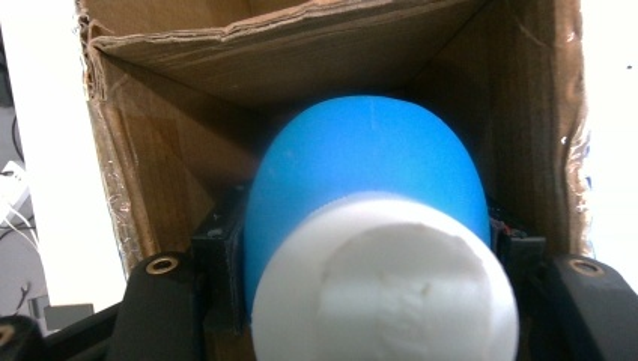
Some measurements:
The distance from the camera to the surface at (98, 17) is 7.2 cm.
The actual distance between the surface at (273, 54) and the surface at (85, 53) is close to 4.3 cm.
Measured from the camera, the farther of the surface at (85, 53) and the surface at (8, 131) is the surface at (8, 131).
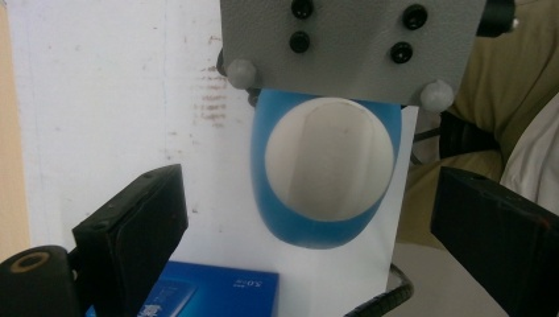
The distance from the camera to the surface at (239, 132) is 34.9 cm.
The actual distance between the surface at (346, 106) and the surface at (99, 73) is close to 37.7 cm.
Measured from the camera, the farther of the surface at (40, 42) and the surface at (346, 106) is the surface at (40, 42).
